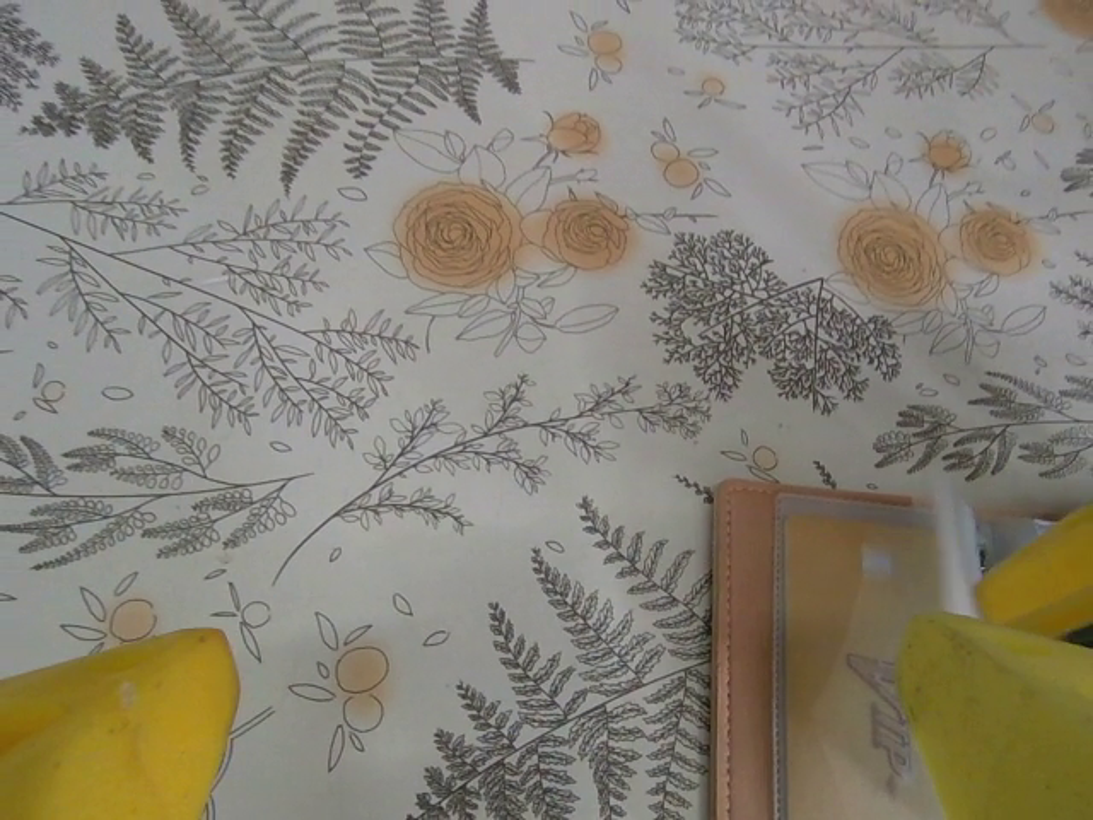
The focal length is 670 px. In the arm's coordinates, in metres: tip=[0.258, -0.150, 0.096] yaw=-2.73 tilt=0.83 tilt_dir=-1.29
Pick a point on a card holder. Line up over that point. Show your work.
Card holder: at (745, 684)
Where the gripper would land: (518, 660)
Offset right in the image ≈ 0.060 m
Offset up in the image ≈ -0.007 m
Image right, in the arm's axes = (cos(yaw), sin(yaw)) = (cos(-2.73), sin(-2.73)) = (-0.916, -0.400)
Image up, in the arm's axes = (-sin(yaw), cos(yaw)) = (0.400, -0.916)
Move = offset right * image right + offset up * image up = 0.060 * (-0.916, -0.400) + (-0.007) * (0.400, -0.916) = (-0.058, -0.018) m
New position = tip + move = (0.258, -0.150) + (-0.058, -0.018) = (0.200, -0.168) m
Distance to move = sqrt((-0.058)^2 + (-0.018)^2) = 0.061 m
Lined up before moving (within 0.02 m)? 0.061 >= 0.02, so no
